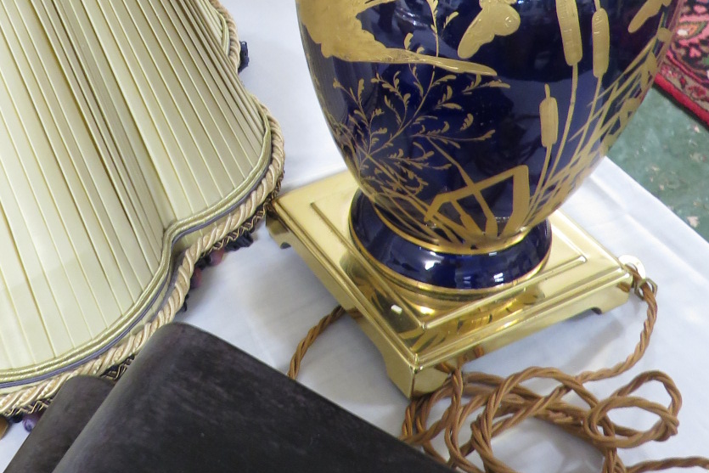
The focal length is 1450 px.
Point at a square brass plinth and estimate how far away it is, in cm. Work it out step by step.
Pixel: (438, 312)
Edges: (272, 233), (626, 299)
Apparent size = √((626 − 272)² + (299 − 233)²) = 360 px
Physical size ≈ 18.5 cm
Depth = focal length × physical size / apparent size = 1450 × 18.5 / 360 = 74.5 cm
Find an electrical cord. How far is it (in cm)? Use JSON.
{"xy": [569, 412], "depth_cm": 69.7}
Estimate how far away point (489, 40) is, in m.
0.594
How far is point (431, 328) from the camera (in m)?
0.723
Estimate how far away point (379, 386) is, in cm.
74.2
